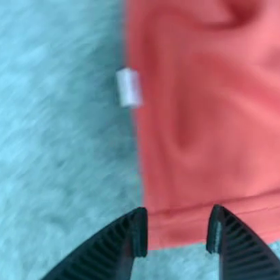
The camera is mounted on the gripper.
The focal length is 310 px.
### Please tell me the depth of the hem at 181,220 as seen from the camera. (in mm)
That's 147mm.

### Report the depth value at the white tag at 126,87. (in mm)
It's about 150mm away.

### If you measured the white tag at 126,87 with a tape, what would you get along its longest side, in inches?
Around 0.8in, longest side.

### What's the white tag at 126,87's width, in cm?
About 1.1cm, judging by the image.

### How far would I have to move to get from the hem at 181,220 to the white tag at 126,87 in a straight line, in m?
My estimate is 0.070m.

